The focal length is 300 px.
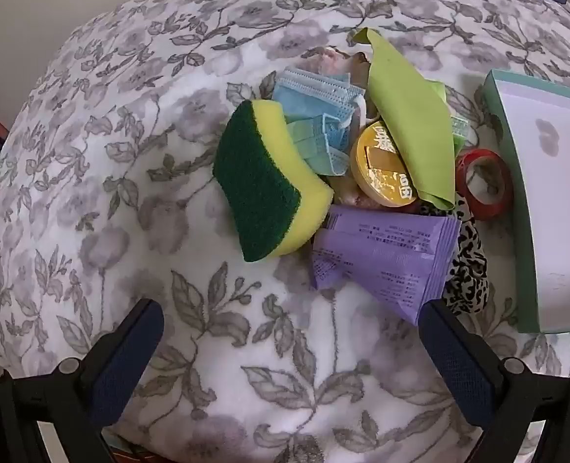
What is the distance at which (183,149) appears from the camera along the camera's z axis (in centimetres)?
26.8

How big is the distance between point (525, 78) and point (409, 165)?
0.200 meters

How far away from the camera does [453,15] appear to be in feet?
0.864

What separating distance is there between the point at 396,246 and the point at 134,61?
0.418m

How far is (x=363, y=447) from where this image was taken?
0.166 m

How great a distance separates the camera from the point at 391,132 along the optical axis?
0.159 m

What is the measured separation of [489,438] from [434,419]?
163mm

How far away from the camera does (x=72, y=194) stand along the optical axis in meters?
0.285

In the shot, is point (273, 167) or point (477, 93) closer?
point (273, 167)

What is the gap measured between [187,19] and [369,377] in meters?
0.492

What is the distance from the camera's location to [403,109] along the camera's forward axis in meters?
0.154

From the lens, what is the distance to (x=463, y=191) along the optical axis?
0.631 feet

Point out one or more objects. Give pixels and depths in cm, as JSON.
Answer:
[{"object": "purple packet", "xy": [383, 256], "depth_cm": 16.1}, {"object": "green-and-yellow sponge", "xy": [268, 192], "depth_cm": 17.3}, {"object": "flowery grey-and-white blanket", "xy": [93, 182], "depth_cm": 28.2}]

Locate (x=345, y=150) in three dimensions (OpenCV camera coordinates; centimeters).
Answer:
(3.6, -4.8, 17.5)

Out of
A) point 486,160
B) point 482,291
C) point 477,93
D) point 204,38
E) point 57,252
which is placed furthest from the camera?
point 204,38

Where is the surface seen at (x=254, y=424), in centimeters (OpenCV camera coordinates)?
(-2.2, 13.9, 18.4)

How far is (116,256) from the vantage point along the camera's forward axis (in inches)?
9.75

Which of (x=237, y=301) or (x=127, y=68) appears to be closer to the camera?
(x=237, y=301)
